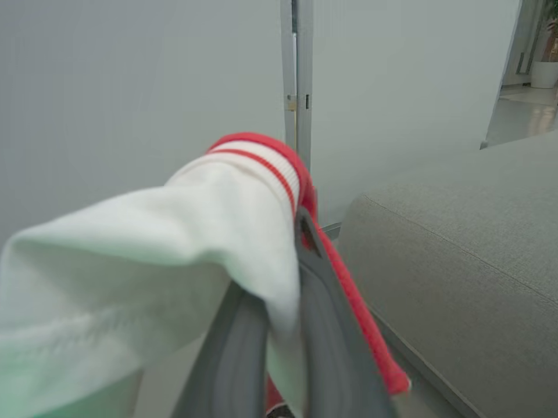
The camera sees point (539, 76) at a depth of 4033 millimeters.
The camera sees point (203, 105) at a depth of 607 millimeters.
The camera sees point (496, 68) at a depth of 1086 millimeters.
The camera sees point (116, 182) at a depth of 579 millimeters.
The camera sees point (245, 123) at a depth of 672 millimeters.
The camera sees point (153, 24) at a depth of 500 millimeters.
